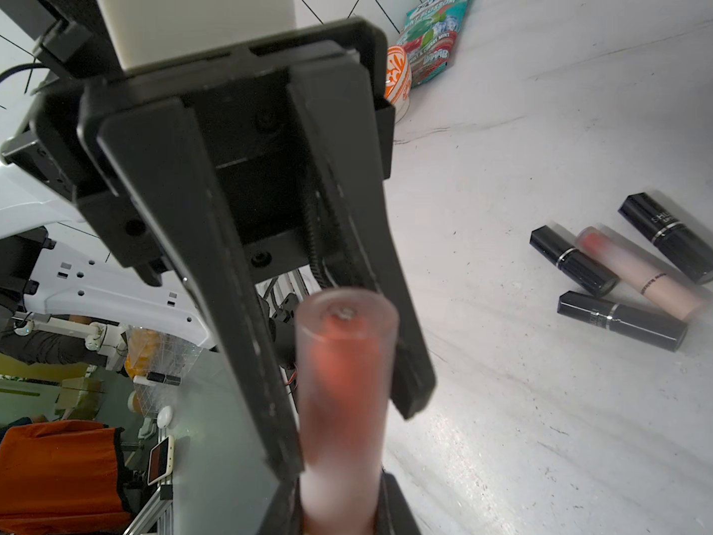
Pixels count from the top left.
Could you estimate how far the pale lipstick near (640,270) is from the fingertips of the gripper? 282 mm
